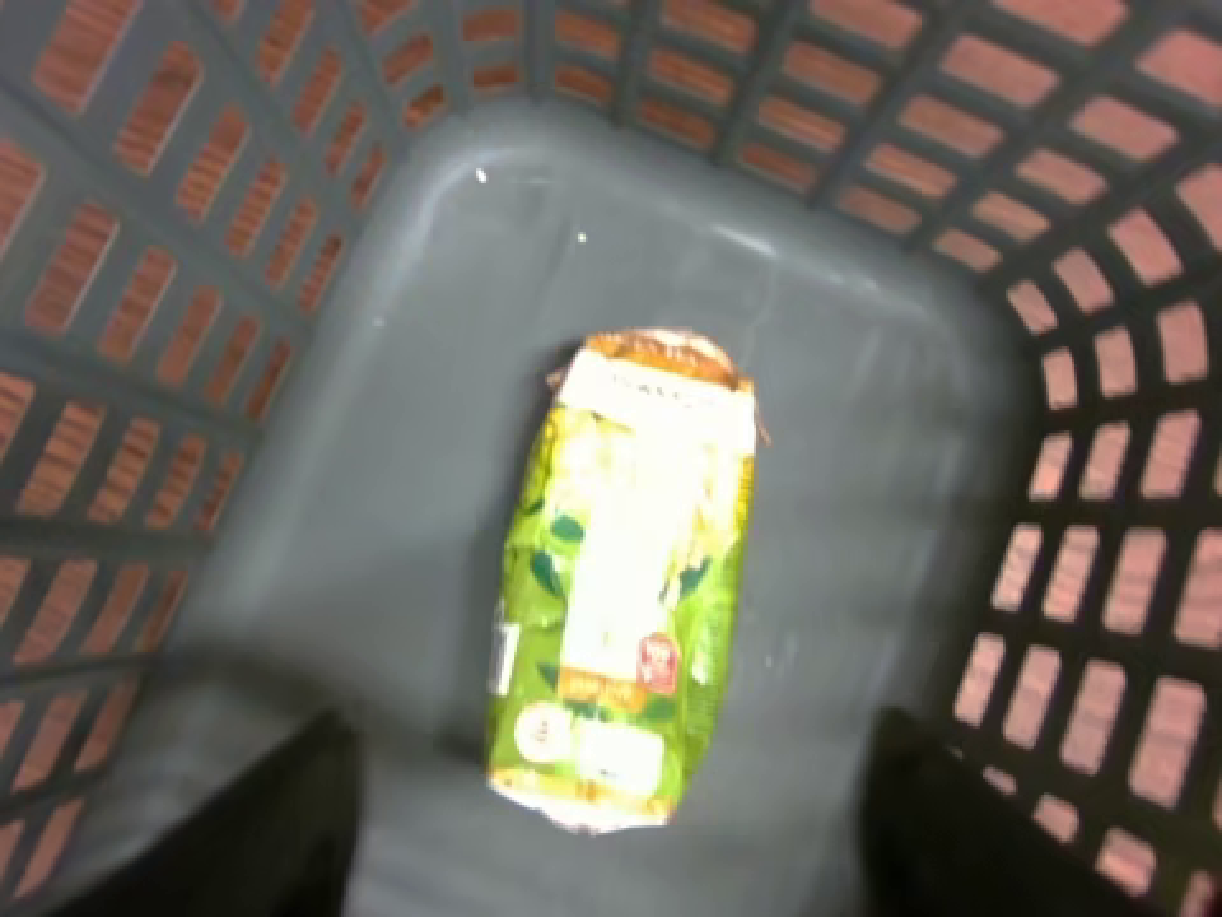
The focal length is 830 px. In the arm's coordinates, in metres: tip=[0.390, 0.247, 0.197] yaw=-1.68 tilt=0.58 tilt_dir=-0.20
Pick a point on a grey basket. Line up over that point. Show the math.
Grey basket: at (1017, 217)
Spot straight below the gripper: (564, 648)
Gap right in the image ≈ 0.129 m
Gap up in the image ≈ 0.123 m
Image right, in the arm's axes = (cos(yaw), sin(yaw)) = (cos(-1.68), sin(-1.68)) = (-0.109, -0.994)
Image up, in the arm's axes = (-sin(yaw), cos(yaw)) = (0.994, -0.109)
Move = gap right × image right + gap up × image up = 0.129 × (-0.109, -0.994) + 0.123 × (0.994, -0.109) = (0.108, -0.142) m
Target = tip + move = (0.390, 0.247) + (0.108, -0.142) = (0.498, 0.105) m
Distance to move = √(0.108² + (-0.142)²) = 0.178 m
Lined up before moving (within 0.02 m)? 0.178 ≥ 0.02, so no
